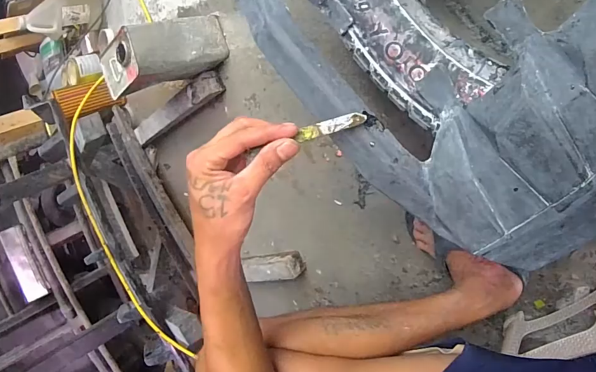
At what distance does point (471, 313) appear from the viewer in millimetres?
510

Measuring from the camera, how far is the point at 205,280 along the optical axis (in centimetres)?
35.3

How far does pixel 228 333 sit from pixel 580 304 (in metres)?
0.552

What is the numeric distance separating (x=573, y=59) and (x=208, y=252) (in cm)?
35.3

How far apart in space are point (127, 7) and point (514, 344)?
1263 mm

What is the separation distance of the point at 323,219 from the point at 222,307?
47.6cm

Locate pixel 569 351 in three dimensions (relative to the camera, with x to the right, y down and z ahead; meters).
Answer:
(0.366, 0.248, 0.413)

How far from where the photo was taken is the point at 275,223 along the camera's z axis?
0.900 meters

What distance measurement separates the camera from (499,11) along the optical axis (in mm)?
279

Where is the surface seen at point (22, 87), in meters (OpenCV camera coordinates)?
(-1.462, -0.454, 1.622)

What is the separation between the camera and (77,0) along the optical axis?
100.4 cm

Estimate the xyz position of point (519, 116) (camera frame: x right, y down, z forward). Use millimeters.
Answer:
(179, -53, 275)

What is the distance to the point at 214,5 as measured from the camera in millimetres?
791

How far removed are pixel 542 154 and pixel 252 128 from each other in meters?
0.248

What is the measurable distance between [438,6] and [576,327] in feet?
2.064

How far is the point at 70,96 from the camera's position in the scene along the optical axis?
3.151ft

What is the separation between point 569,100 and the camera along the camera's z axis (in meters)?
0.250

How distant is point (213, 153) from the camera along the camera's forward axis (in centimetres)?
33.0
